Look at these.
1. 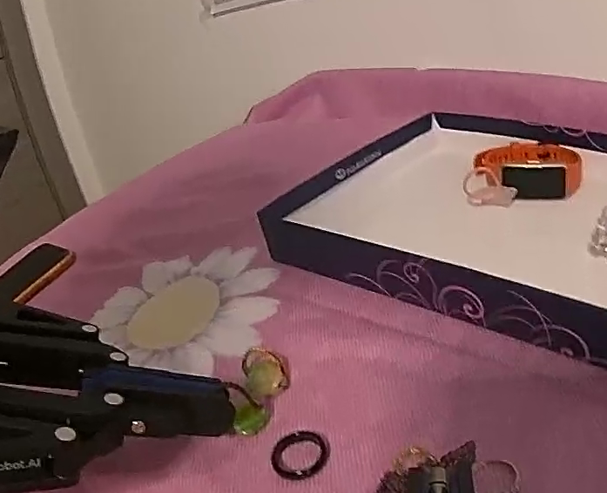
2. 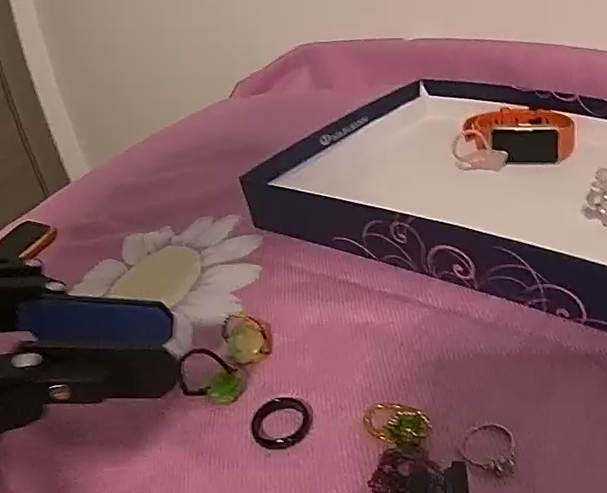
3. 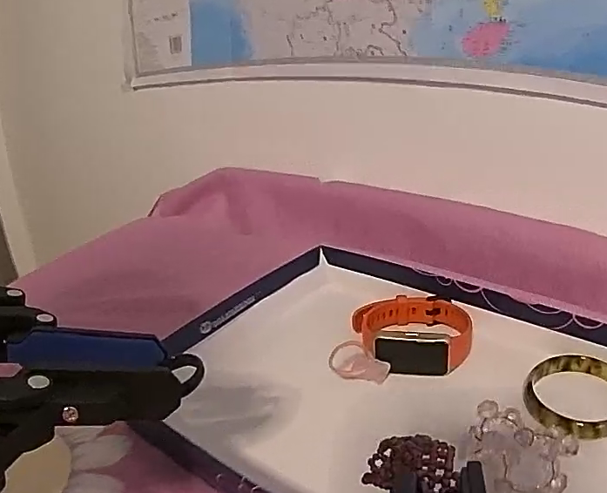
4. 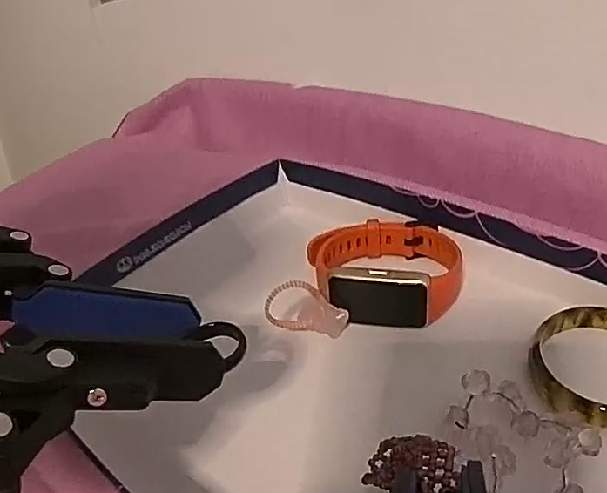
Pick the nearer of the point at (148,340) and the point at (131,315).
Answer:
point at (148,340)
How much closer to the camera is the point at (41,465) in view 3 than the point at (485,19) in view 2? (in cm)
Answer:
17.9
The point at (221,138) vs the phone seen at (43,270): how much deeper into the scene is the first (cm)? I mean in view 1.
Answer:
19.9
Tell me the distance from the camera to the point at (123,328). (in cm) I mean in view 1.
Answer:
31.2
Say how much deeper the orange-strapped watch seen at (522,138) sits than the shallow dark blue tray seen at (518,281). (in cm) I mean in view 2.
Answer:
9.9
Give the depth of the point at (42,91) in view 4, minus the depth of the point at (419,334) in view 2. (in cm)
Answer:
64.9
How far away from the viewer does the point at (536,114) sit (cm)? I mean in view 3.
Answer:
35.0
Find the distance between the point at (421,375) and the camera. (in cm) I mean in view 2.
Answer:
18.7
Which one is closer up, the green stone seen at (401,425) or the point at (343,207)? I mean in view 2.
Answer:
green stone seen at (401,425)
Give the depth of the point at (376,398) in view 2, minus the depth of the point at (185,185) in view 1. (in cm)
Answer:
-31.8
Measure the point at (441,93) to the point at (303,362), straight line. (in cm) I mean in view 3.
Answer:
23.3
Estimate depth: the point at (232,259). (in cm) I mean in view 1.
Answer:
34.7
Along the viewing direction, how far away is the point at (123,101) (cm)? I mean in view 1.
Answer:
107.0
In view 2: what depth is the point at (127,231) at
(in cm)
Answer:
37.4
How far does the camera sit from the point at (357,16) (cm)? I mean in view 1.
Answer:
55.3
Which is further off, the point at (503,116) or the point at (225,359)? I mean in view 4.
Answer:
point at (503,116)
